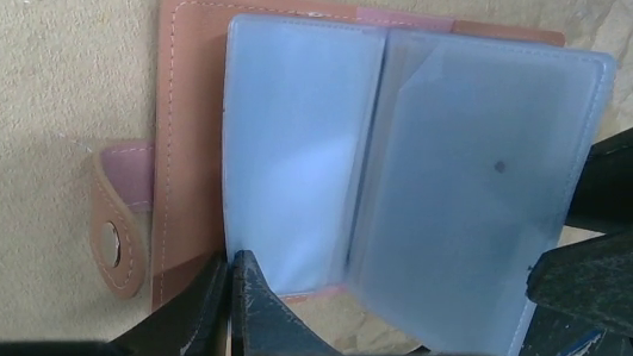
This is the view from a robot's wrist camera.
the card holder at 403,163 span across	3.5 in
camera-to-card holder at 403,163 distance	5.6 in
